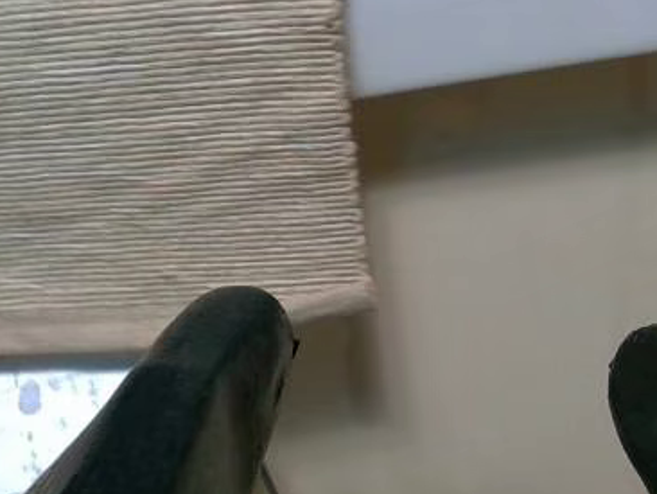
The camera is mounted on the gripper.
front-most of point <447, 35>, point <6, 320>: point <447, 35>
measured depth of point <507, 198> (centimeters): 19.7
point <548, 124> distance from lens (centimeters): 18.1
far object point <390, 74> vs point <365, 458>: point <365, 458>
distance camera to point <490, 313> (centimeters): 22.4
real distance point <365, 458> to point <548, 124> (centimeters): 15.0
